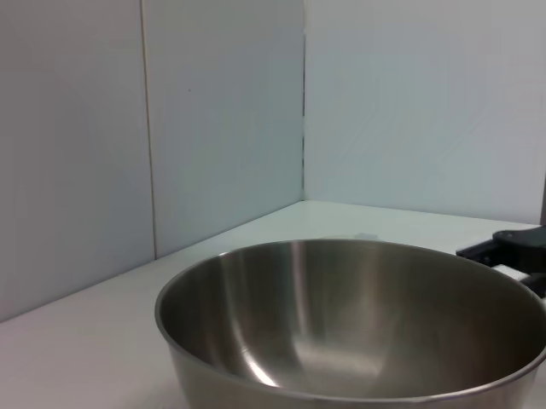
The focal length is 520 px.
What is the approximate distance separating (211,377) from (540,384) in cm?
25.9

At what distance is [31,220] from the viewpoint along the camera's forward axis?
0.487 meters

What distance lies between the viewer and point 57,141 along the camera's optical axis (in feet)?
1.641

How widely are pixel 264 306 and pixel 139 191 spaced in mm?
276

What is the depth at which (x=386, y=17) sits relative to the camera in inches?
32.18

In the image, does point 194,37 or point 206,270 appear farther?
point 194,37

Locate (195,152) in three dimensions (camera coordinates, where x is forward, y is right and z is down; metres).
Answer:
(0.676, -0.093, -0.071)

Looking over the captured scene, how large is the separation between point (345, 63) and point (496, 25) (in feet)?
0.760

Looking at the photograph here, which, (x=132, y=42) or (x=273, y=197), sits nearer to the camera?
(x=132, y=42)

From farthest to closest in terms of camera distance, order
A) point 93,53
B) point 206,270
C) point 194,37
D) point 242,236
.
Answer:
point 242,236
point 194,37
point 93,53
point 206,270

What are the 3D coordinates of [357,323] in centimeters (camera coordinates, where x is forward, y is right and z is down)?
(38.9, 6.8, 8.7)

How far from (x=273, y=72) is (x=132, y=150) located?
31.9cm

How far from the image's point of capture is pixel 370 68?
0.846m

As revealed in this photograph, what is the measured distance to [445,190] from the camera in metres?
0.829

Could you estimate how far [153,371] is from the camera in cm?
39.1

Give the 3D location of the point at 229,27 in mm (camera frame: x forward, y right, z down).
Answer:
(706, -52, -242)

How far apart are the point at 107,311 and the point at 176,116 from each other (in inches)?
10.09

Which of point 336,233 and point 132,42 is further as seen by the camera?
point 336,233

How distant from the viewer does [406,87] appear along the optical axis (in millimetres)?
825

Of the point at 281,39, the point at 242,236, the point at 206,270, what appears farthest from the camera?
the point at 281,39

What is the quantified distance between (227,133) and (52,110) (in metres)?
0.280

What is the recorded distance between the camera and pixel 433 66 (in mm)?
798

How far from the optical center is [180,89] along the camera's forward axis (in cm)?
63.6
